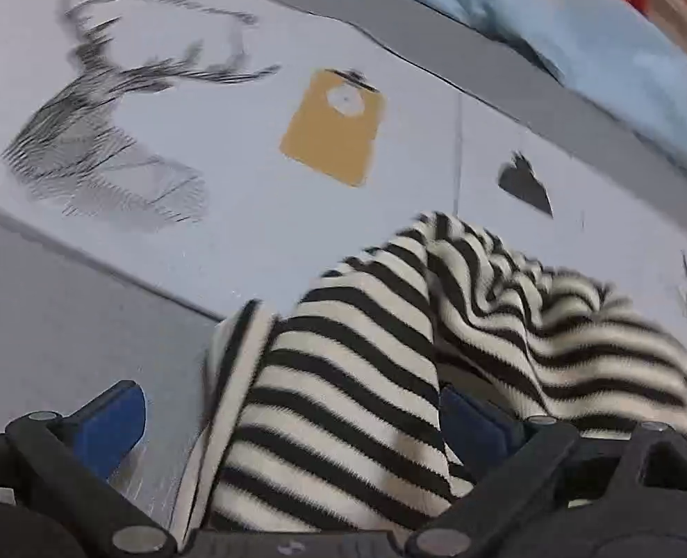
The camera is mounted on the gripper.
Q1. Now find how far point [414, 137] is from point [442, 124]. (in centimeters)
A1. 4.4

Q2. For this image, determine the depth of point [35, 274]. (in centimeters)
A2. 21.6

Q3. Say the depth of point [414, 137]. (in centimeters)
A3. 38.7

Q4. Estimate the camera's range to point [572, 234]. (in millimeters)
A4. 409

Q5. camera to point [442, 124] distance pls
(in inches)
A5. 16.3

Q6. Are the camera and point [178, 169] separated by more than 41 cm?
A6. No

